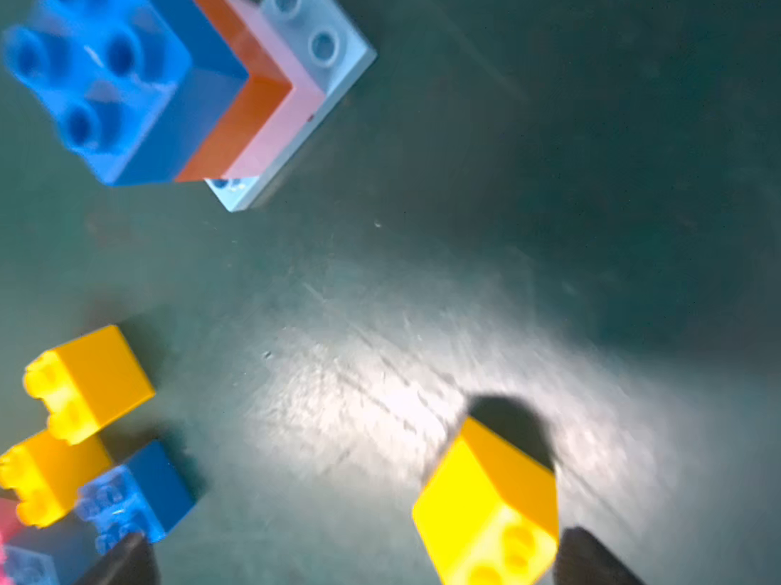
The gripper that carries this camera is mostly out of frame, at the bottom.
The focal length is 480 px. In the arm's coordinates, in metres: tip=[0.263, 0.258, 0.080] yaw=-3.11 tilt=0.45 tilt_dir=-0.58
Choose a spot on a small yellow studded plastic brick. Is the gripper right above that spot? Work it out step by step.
Small yellow studded plastic brick: at (43, 468)
Going straight down, the gripper lands at: (421, 410)
Gap right in the image ≈ -0.149 m
Gap up in the image ≈ -0.038 m
Image right, in the arm's axes = (cos(yaw), sin(yaw)) = (cos(-3.11), sin(-3.11)) = (-1.000, -0.032)
Image up, in the arm's axes = (-sin(yaw), cos(yaw)) = (0.032, -1.000)
Move = gap right × image right + gap up × image up = -0.149 × (-1.000, -0.032) + (-0.038) × (0.032, -1.000) = (0.148, 0.043) m
Target = tip + move = (0.263, 0.258) + (0.148, 0.043) = (0.411, 0.301) m
Length of the move = √(0.148² + 0.043²) = 0.154 m
Lined up (within 0.02 m)? 0.154 ≥ 0.02, so no
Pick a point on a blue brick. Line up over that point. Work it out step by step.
Blue brick: at (118, 51)
Going straight down, the gripper lands at: (421, 410)
Gap right in the image ≈ -0.046 m
Gap up in the image ≈ 0.093 m
Image right, in the arm's axes = (cos(yaw), sin(yaw)) = (cos(-3.11), sin(-3.11)) = (-1.000, -0.032)
Image up, in the arm's axes = (-sin(yaw), cos(yaw)) = (0.032, -1.000)
Move = gap right × image right + gap up × image up = -0.046 × (-1.000, -0.032) + 0.093 × (0.032, -1.000) = (0.049, -0.092) m
Target = tip + move = (0.263, 0.258) + (0.049, -0.092) = (0.312, 0.166) m
Length of the move = √(0.049² + (-0.092)²) = 0.104 m
Lined up already (within 0.02 m)? 0.104 ≥ 0.02, so no
